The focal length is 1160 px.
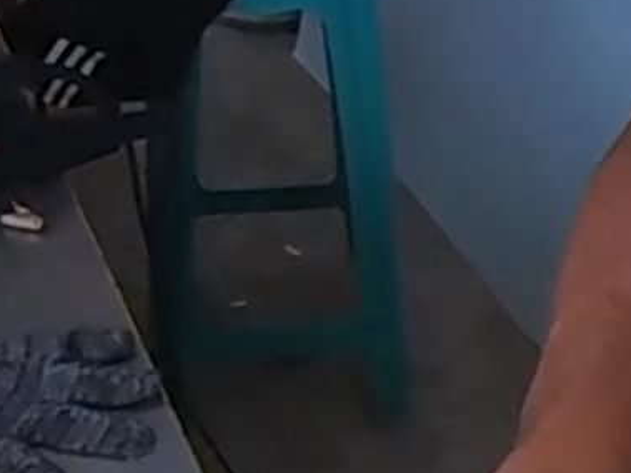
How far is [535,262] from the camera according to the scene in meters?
1.946

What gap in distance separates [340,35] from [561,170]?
1.940 feet

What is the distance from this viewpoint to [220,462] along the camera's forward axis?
1.524 metres

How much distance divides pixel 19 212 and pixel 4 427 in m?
0.207

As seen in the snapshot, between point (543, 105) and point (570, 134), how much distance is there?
9.3cm

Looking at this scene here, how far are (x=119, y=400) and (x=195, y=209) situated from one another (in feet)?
3.812

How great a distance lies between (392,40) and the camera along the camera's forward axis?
162.4 centimetres

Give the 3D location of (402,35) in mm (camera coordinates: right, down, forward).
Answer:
(121, -281, 1641)

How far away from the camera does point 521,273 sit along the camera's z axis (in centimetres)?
193.1

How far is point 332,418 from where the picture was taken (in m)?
1.662

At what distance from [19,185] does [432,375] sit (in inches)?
42.31

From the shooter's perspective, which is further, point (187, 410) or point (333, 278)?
point (333, 278)

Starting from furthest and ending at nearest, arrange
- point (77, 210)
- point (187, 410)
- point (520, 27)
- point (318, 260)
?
1. point (318, 260)
2. point (520, 27)
3. point (187, 410)
4. point (77, 210)

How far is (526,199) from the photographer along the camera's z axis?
1917 millimetres

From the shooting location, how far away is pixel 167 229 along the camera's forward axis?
1788mm

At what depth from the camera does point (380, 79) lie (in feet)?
5.362

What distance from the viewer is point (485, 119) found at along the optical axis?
1.825 meters

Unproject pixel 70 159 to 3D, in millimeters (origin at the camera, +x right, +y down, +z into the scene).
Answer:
(-186, -59, 881)

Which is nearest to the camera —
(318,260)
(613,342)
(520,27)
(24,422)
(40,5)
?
(613,342)

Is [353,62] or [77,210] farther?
[353,62]

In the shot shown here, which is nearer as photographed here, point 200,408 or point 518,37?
point 200,408

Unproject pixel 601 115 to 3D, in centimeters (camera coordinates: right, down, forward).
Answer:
(48.6, -20.4, 199.2)

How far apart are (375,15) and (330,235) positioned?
52.1cm
